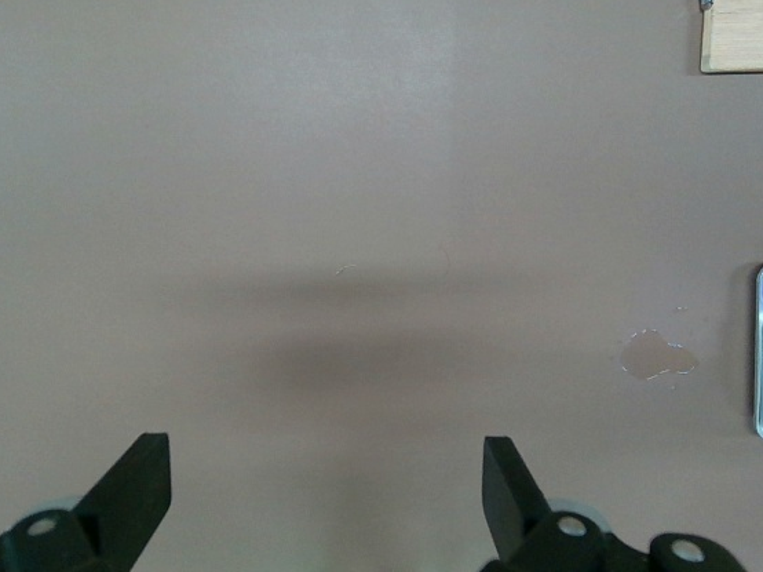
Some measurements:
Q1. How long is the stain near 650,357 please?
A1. 0.066 m

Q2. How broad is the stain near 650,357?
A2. 0.046 m

